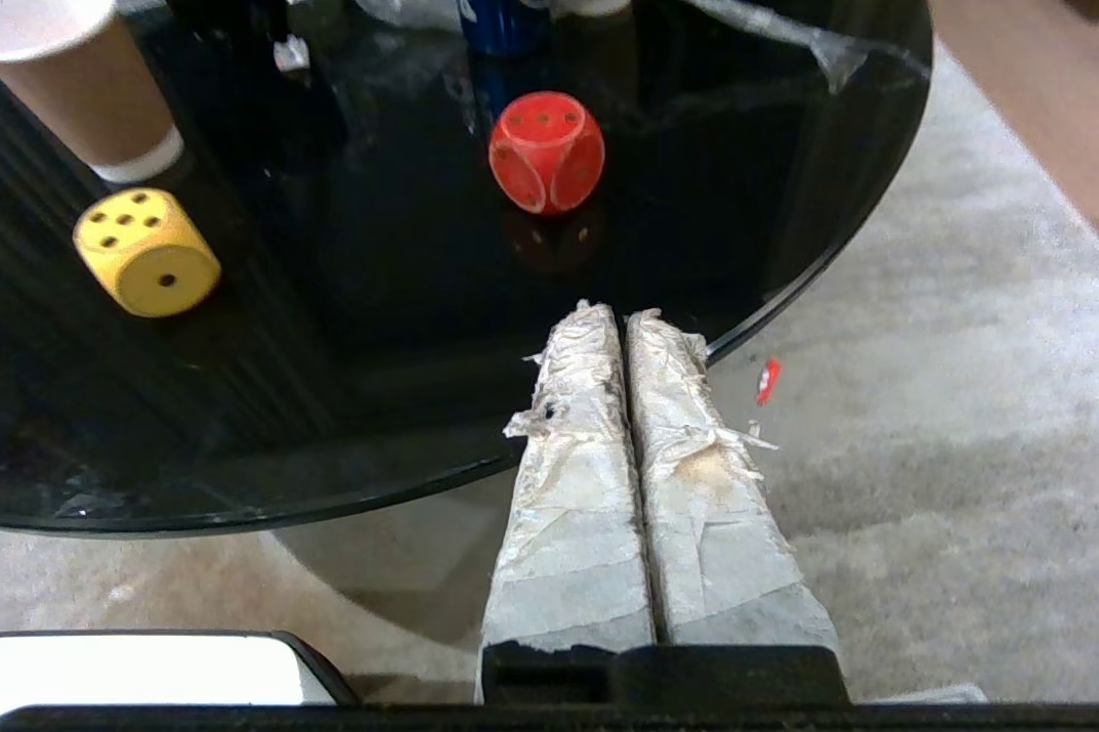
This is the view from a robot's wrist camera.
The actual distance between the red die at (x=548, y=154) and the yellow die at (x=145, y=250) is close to 20.9cm.
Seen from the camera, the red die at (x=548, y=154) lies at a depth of 35.2cm.
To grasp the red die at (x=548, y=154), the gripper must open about 6.7cm.
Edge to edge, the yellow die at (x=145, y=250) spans 5.3cm.
